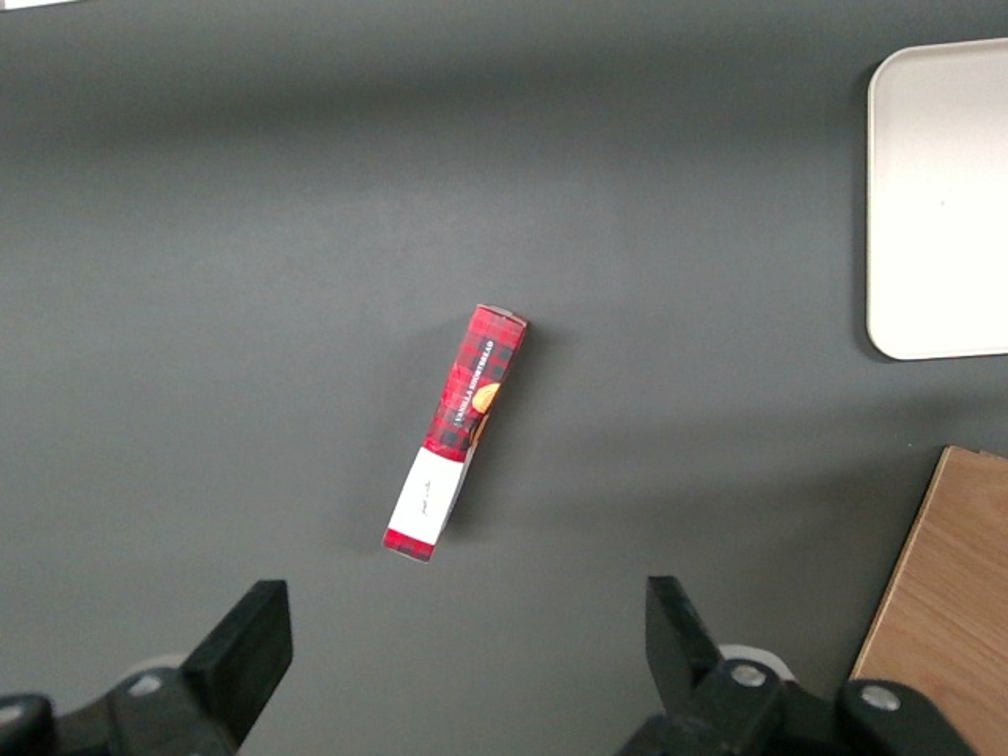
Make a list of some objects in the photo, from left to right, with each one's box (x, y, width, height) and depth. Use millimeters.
- red and white box: [383, 304, 145, 258], 484 mm
- brown wooden board: [852, 447, 156, 309], 490 mm
- white plastic tray: [868, 39, 140, 320], 509 mm

